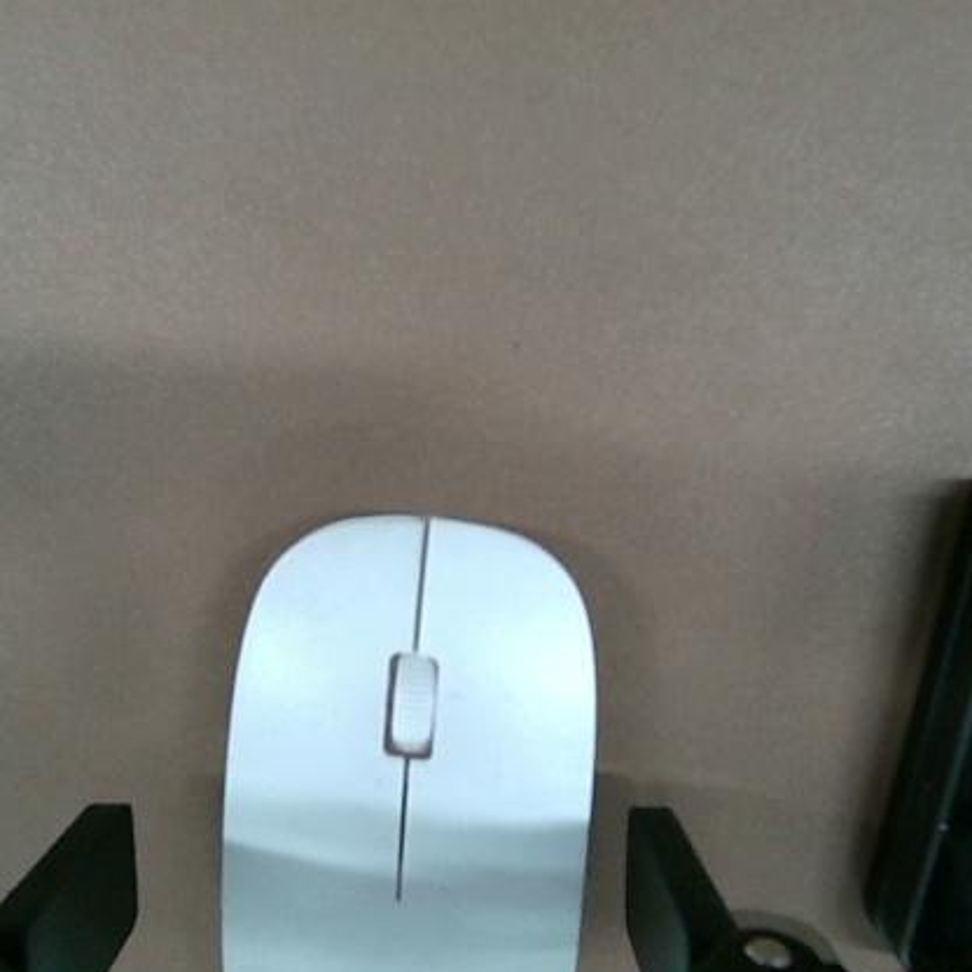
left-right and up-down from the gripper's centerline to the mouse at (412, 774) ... Right 0.007m / up 0.029m
